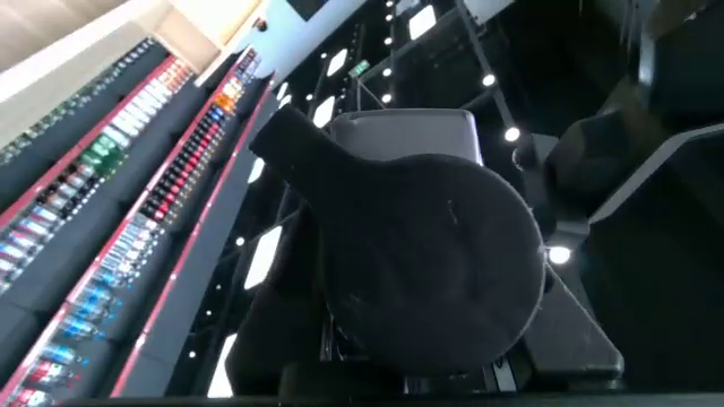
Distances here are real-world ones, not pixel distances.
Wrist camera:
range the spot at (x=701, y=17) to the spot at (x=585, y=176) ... 103 mm
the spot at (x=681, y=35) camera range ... 183 mm
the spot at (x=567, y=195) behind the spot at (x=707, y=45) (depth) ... 86 mm
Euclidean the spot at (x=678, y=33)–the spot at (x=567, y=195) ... 116 mm
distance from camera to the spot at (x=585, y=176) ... 249 mm
